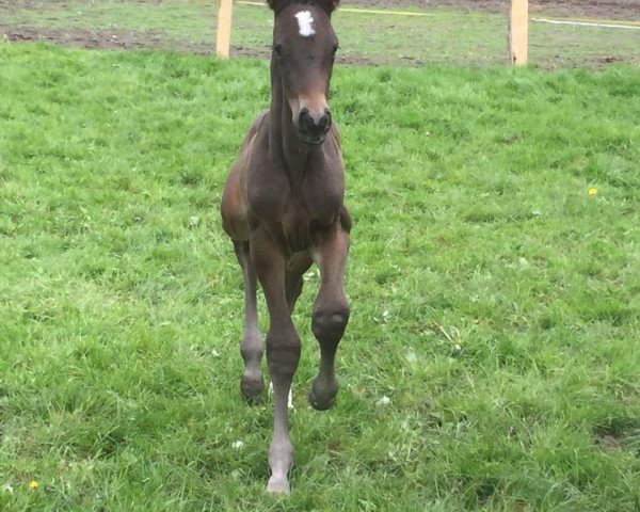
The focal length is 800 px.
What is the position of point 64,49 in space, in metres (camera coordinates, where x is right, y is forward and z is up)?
(-3.43, 10.76, 2.77)

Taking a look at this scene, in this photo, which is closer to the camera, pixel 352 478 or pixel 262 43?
pixel 352 478

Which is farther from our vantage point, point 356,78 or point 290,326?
point 356,78

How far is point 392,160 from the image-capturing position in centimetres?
827

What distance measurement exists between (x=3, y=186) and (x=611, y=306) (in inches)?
204

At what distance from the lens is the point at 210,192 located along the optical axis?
291 inches

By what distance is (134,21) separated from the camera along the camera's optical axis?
1329 cm

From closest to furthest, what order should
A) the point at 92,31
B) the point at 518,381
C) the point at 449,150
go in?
the point at 518,381
the point at 449,150
the point at 92,31

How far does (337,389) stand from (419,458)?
1.66 ft

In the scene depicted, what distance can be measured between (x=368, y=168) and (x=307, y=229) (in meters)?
4.61

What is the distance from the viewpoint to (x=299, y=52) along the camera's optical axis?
9.93 ft

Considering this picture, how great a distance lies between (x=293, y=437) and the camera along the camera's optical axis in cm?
385

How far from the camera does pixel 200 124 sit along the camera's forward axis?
890cm

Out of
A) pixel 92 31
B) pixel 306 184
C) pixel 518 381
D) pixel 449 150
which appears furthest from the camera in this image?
pixel 92 31

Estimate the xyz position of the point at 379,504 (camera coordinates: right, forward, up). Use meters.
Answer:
(0.25, 3.40, -1.05)

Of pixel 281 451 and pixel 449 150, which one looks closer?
pixel 281 451

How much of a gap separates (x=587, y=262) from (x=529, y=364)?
66.5 inches

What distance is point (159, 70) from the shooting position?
33.7ft

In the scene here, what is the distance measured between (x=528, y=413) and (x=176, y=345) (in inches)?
81.6

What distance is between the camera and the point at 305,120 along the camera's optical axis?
291 cm

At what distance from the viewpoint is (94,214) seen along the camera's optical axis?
267 inches

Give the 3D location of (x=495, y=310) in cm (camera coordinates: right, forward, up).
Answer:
(118, 540, -37)

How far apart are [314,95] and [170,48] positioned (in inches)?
351
